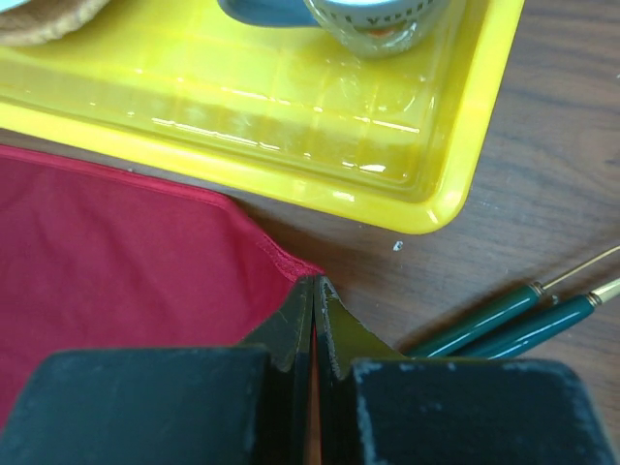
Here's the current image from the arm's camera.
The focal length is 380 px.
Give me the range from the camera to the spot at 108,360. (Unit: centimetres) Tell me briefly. Along the camera's viewing axis, the spot at 108,360 is 3.4 centimetres out.
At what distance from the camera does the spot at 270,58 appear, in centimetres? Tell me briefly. The range from the camera to the spot at 270,58 is 20.7 centimetres.
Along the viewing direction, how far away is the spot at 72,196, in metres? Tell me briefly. The camera sees the spot at 72,196 at a depth of 0.243 metres.
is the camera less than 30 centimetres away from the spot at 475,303 yes
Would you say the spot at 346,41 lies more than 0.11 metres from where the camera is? yes
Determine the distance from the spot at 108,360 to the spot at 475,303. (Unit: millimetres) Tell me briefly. The spot at 108,360 and the spot at 475,303 sit about 201 millimetres from each other.
